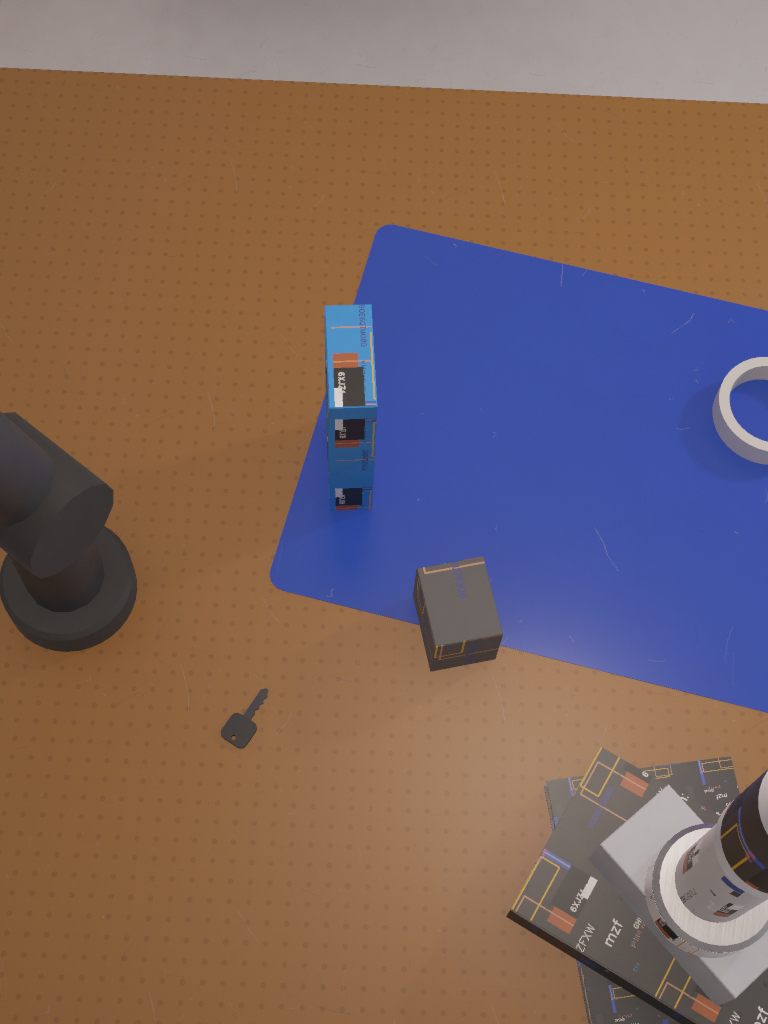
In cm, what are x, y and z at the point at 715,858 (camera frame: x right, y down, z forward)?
(19.7, 20.6, 85.1)

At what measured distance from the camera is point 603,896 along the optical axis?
3.404 ft

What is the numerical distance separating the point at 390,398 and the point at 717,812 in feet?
1.45

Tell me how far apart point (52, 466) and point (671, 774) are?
1.716 ft

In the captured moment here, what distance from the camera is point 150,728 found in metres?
1.13

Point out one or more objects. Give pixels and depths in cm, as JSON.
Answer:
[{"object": "key", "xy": [243, 723], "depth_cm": 112.9}]

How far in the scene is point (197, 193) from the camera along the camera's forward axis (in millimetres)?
1341

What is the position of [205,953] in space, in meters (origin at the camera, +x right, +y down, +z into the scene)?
(-0.132, 0.326, 1.059)

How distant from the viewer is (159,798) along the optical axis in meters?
1.11

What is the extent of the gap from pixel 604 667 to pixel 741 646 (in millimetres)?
115

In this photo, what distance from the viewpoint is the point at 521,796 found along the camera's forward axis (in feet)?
3.66

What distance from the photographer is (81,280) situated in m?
1.30

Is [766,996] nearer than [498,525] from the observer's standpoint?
Yes

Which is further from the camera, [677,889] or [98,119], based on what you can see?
[98,119]

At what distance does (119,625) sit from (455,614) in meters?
0.27

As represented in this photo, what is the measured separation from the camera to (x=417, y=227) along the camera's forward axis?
1.33 metres

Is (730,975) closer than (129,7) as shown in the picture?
Yes

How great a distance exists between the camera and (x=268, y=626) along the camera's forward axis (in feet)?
3.83
